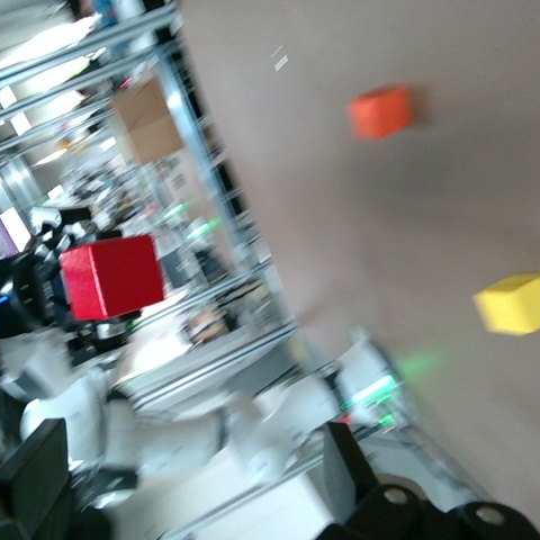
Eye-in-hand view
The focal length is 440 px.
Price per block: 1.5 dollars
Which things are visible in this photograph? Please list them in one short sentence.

The photograph shows coloured blocks, a white robot arm, a metal frame, a cardboard box and dark gripper parts on a grey surface.

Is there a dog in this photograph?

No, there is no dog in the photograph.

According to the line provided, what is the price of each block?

1.5 dollars

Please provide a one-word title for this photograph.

Robotics

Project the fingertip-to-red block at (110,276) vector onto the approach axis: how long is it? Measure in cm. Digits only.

12.2

